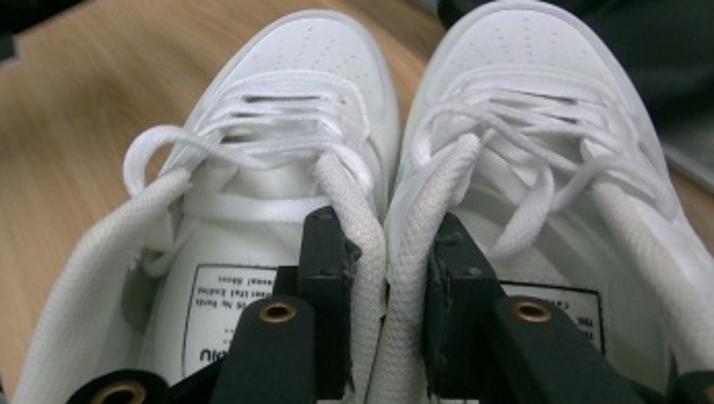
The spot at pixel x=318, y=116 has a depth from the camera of 16 cm.
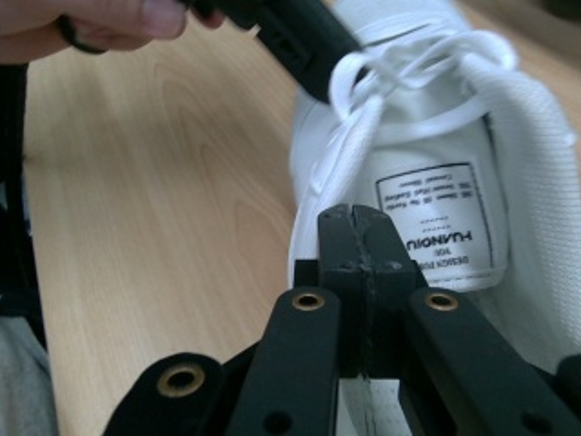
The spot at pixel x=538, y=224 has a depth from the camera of 9 cm.
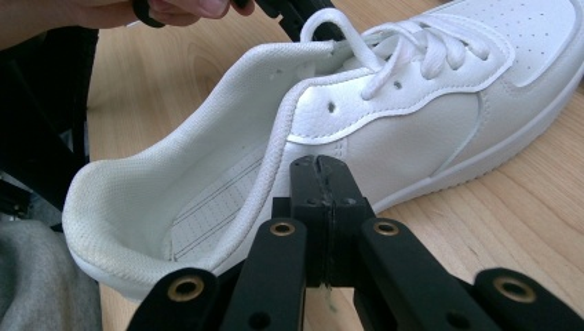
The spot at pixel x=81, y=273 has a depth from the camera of 21 cm.
